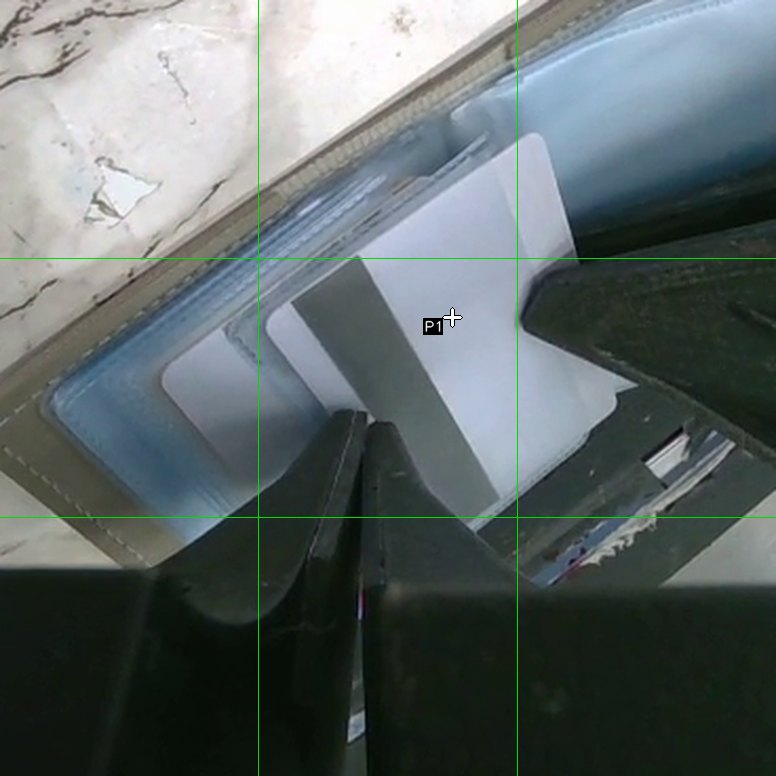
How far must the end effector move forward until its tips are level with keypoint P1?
19 millimeters.

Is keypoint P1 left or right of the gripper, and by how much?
17 millimeters right.

